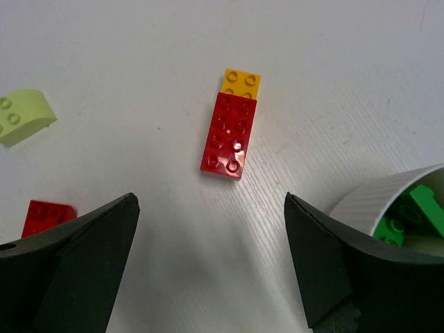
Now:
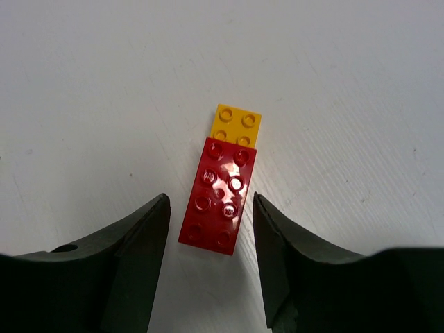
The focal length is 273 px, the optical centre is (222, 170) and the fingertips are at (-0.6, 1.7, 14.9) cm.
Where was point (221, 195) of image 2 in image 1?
[231, 134]
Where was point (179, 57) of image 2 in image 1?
[192, 33]
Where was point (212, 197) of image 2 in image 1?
[224, 135]
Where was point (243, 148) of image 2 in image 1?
[247, 99]
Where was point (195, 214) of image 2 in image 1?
[212, 148]
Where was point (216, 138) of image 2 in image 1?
[225, 93]
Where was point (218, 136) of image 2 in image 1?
[227, 92]
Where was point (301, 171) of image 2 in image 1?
[294, 120]
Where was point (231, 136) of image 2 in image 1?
[237, 92]
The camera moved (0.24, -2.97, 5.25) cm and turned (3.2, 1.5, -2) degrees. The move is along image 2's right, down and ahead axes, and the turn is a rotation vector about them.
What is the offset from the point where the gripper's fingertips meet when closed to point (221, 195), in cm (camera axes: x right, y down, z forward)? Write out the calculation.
Match in image 1: (231, 134)
Lens distortion: small
Corrected for the turn = (231, 134) rotated by (-3.2, -1.5, 2) degrees = (225, 150)
Shift in y = 150 - 195 = -45 px
Pixels from centre = 150 - 170 = -20 px
Depth = (focal length · move down - pixels from centre · move ahead) / shift = (273 · (-2.97) - (-20) · 5.25) / (-45) = (-810.81 - (-105)) / (-45) = -705.81 / (-45) = 15.7 cm
Right of the camera = (x - centre x) · depth / focal length = (221 - 222) · 15.7 / 273 = -0.1 cm
Down from the camera = (y - centre y) · depth / focal length = (195 - 170) · 15.7 / 273 = 1.4 cm
From the fingertips = (right, down, depth) - fingertips = (-0.1, 1.4, 15.7) - (-0.6, 1.7, 14.9) = (0.5, -0.3, 0.8) cm
Would the fingertips close on that exact spot? maybe
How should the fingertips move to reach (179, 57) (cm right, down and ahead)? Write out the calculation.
Match in image 1: (192, 33)
Lens distortion: small
Corrected for the turn = (192, 33) rotated by (-3.2, -1.5, 2) degrees = (190, 50)
Shift in x = 190 - 179 = 11 px
Pixels from centre = 190 - 222 = -32 px
Depth = (focal length · move right - pixels from centre · move ahead) / shift = (273 · 0.24 - (-32) · 5.25) / 11 = (65.52 - (-168)) / 11 = 233.52 / 11 = 21.2 cm
Right of the camera = (x - centre x) · depth / focal length = (179 - 222) · 21.2 / 273 = -3.3 cm
Down from the camera = (y - centre y) · depth / focal length = (57 - 170) · 21.2 / 273 = -8.8 cm
From the fingertips = (right, down, depth) - fingertips = (-3.3, -8.8, 21.2) - (-0.6, 1.7, 14.9) = (-2.7, -10.5, 6.3) cm
Would the fingertips close on that exact spot? no
